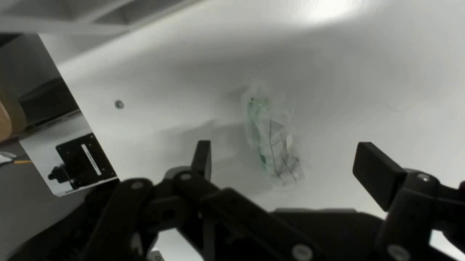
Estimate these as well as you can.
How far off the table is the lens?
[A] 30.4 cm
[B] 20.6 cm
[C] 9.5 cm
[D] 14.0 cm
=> B
